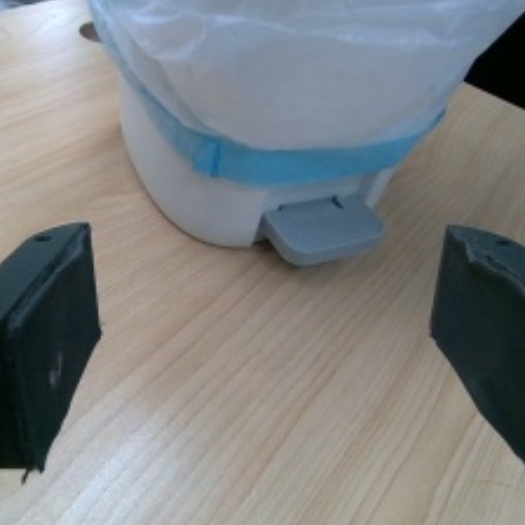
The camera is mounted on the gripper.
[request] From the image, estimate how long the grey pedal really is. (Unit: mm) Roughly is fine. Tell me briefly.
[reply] around 70 millimeters
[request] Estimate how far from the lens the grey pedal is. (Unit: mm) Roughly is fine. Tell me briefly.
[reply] Looks like 290 millimeters.
